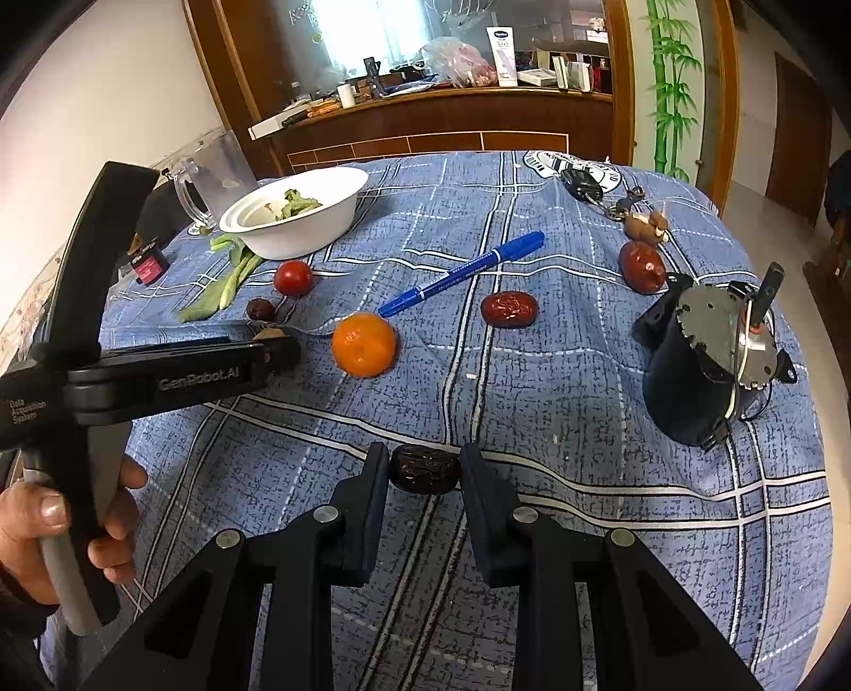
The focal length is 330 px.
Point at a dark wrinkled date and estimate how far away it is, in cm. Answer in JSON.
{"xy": [418, 469], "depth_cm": 11.3}
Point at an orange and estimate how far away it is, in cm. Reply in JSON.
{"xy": [365, 339], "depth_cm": 16.2}
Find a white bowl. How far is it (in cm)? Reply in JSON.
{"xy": [297, 236], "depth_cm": 24.6}
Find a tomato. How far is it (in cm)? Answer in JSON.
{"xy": [293, 277], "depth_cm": 22.8}
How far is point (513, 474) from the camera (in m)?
0.121
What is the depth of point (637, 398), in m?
0.135
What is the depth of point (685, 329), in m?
0.095
